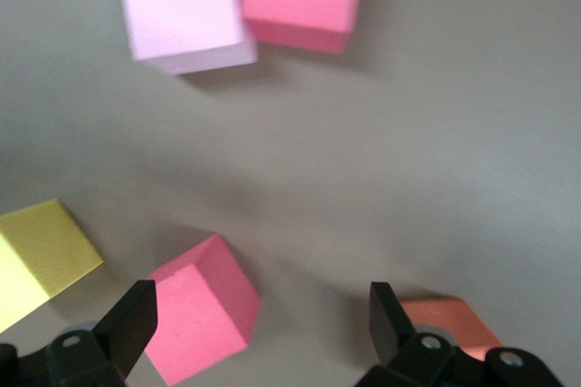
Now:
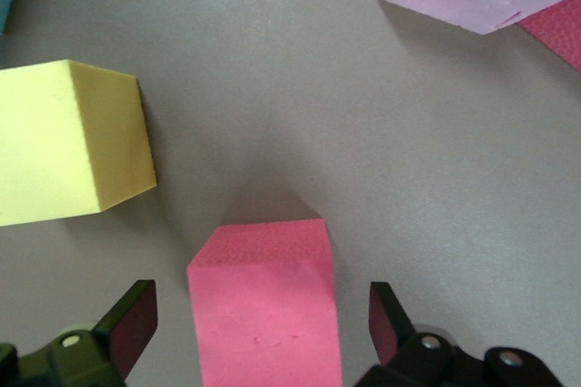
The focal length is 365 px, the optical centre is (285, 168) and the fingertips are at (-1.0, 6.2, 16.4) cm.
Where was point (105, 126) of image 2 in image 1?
[37, 244]
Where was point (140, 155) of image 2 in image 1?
[78, 248]
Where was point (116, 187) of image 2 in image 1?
[61, 278]
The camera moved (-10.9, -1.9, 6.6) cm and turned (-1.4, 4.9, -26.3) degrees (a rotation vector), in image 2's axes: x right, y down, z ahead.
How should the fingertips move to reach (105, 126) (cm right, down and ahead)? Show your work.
In image 1: (37, 244)
Lens distortion: small
Corrected for the turn = (37, 244) rotated by (1.4, -4.9, 26.3) degrees = (-17, 107)
Shift in x = -17 - 105 = -122 px
Pixels from centre = -17 - 285 = -302 px
Depth = (focal length * move right - pixels from centre * move ahead) / shift = (365 * (-10.9) - (-302) * 6.6) / (-122) = (-3978.5 - (-1993.2)) / (-122) = -1985.3 / (-122) = 16.3 cm
Right of the camera = (x - centre x) * depth / focal length = (105 - 285) * 16.3 / 365 = -8.0 cm
Down from the camera = (y - centre y) * depth / focal length = (126 - 168) * 16.3 / 365 = -1.9 cm
From the fingertips = (right, down, depth) - fingertips = (-8.0, -1.9, 16.3) - (-1.0, 6.2, 16.4) = (-7.0, -8.1, -0.1) cm
If I closed now, would that point be between the fingertips? no
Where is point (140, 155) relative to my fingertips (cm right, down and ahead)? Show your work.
In image 1: (78, 248)
Lens distortion: small
Corrected for the turn = (78, 248) rotated by (1.4, -4.9, 26.3) degrees = (23, 131)
Shift in x = 23 - 140 = -117 px
Pixels from centre = 23 - 285 = -262 px
Depth = (focal length * move right - pixels from centre * move ahead) / shift = (365 * (-10.9) - (-262) * 6.6) / (-117) = (-3978.5 - (-1729.2)) / (-117) = -2249.3 / (-117) = 19.2 cm
Right of the camera = (x - centre x) * depth / focal length = (140 - 285) * 19.2 / 365 = -7.6 cm
Down from the camera = (y - centre y) * depth / focal length = (155 - 168) * 19.2 / 365 = -0.7 cm
From the fingertips = (right, down, depth) - fingertips = (-7.6, -0.7, 19.2) - (-1.0, 6.2, 16.4) = (-6.6, -6.9, 2.8) cm
If I closed now, would that point be between the fingertips? no
